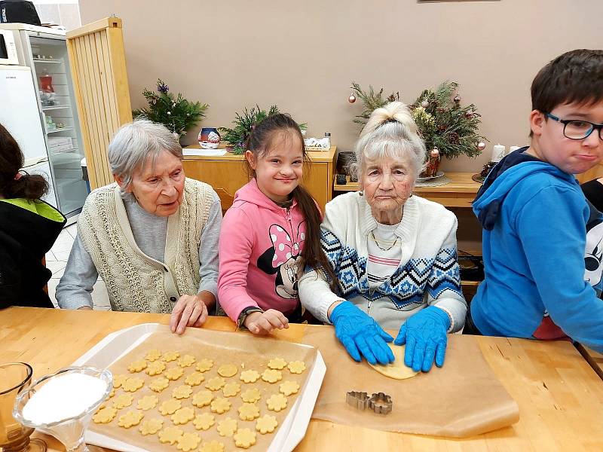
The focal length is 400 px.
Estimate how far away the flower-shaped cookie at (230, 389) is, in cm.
86.8
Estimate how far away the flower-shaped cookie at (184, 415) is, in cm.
80.6
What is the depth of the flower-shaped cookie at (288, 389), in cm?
86.6
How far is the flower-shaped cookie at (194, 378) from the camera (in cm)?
89.9
